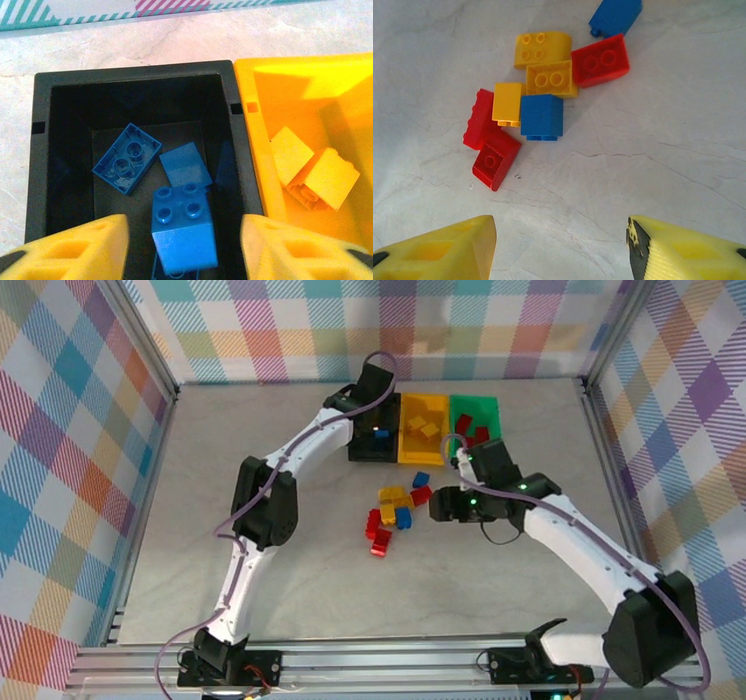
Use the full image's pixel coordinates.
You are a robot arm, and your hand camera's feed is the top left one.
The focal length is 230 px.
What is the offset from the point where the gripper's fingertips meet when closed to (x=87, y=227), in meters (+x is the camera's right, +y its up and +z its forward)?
(-0.034, 0.006, -0.015)

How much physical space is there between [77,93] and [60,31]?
14.0 centimetres

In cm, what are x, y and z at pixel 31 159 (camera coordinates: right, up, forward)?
(-7.9, -1.0, 11.8)

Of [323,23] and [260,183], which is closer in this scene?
[260,183]

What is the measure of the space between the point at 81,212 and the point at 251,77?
144mm

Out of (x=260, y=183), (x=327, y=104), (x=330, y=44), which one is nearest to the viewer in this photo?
(x=260, y=183)

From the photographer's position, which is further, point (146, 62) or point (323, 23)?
point (323, 23)

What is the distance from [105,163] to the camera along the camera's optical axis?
0.175m

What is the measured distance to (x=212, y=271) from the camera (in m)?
0.177

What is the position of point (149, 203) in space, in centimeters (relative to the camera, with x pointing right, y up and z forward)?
(-2.8, -5.1, 18.8)

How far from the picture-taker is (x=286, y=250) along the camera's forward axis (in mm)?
63

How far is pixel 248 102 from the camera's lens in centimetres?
13.7

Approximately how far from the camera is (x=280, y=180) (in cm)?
17.0

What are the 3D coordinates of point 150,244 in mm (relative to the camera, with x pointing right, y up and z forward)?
(-26, -82, 179)

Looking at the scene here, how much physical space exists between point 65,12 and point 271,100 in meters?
0.228

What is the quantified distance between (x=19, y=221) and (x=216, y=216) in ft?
0.516

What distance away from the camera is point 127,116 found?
0.605 ft

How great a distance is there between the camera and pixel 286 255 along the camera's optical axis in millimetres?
60

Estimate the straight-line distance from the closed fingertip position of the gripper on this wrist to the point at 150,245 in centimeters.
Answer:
10.2

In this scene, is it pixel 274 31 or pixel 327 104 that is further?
pixel 274 31

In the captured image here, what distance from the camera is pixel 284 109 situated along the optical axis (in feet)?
0.662

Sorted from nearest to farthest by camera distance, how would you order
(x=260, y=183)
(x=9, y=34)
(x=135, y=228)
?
(x=260, y=183), (x=135, y=228), (x=9, y=34)

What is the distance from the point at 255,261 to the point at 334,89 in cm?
16.8

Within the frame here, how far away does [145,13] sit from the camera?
0.856 ft

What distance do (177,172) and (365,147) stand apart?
0.498 ft

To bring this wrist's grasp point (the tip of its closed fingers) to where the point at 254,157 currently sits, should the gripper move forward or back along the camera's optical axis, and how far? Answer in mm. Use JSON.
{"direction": "forward", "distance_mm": 36}

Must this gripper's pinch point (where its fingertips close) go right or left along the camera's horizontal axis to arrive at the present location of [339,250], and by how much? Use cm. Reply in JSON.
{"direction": "right", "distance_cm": 4.2}
